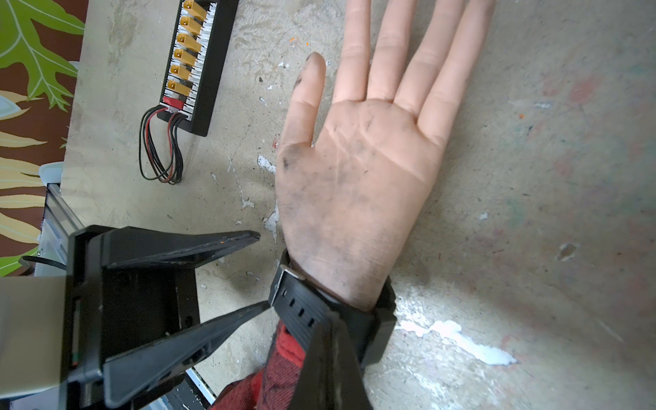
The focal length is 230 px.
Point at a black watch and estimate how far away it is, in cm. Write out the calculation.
Position in the image: (301, 305)
Endpoints: (269, 294), (394, 327)
Size in the image = sqrt((394 - 269)**2 + (327 - 294)**2) = 129 px
Real size ~ 6.6 cm
Depth = focal length * real size / size in the image = 230 * 6.6 / 129 = 11.8 cm
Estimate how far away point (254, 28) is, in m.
0.21
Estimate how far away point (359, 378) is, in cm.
6.6
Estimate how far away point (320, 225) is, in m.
0.12
